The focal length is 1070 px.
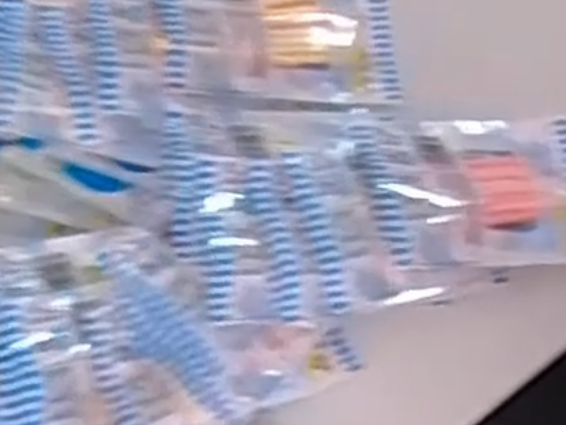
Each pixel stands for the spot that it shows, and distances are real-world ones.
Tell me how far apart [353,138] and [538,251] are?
8.8cm

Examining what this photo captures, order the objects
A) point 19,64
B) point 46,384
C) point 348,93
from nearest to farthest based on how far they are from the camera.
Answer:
point 46,384 → point 19,64 → point 348,93

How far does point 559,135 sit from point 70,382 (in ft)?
0.768

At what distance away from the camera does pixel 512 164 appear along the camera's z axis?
0.454 m

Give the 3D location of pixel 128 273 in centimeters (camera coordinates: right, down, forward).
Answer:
(-5.9, 2.3, 40.2)

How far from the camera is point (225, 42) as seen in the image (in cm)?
43.5

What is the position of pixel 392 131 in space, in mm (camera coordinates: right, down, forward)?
(45, -33, 442)

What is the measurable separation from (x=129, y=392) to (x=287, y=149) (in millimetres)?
116

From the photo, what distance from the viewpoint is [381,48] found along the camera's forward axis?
476 mm

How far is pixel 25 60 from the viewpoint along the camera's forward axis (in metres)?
0.418

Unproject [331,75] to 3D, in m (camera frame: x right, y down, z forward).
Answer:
(0.020, -0.058, 0.457)

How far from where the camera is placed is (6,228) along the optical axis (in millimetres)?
424

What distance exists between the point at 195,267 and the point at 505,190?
0.439ft

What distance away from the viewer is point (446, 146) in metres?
0.446

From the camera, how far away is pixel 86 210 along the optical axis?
0.427 m

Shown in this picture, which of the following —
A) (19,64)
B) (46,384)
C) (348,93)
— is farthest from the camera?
(348,93)

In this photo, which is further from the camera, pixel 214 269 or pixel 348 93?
pixel 348 93

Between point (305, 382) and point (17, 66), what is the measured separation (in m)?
0.171

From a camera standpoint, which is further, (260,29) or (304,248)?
(260,29)

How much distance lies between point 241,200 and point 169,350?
63mm

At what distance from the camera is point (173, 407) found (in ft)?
1.285

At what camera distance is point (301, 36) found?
0.459m
